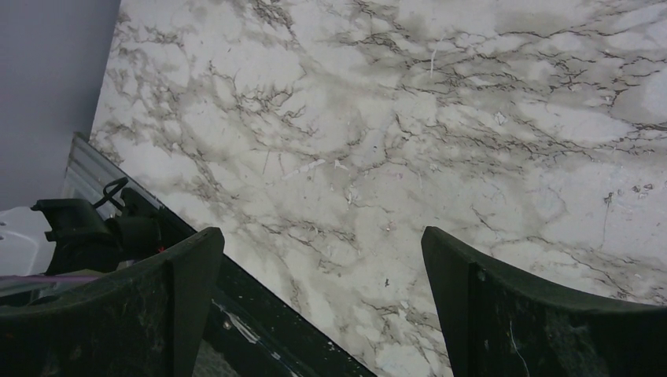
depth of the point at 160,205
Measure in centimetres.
51.3 centimetres.

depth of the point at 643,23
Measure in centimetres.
24.0 centimetres.

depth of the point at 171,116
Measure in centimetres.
49.5 centimetres.

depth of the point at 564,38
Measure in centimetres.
26.3 centimetres.

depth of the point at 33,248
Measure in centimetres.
35.5 centimetres.

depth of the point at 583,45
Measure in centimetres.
25.7 centimetres.

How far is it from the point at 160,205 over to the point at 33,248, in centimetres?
17.1 centimetres.

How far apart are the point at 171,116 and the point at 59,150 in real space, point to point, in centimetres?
30.1 centimetres.

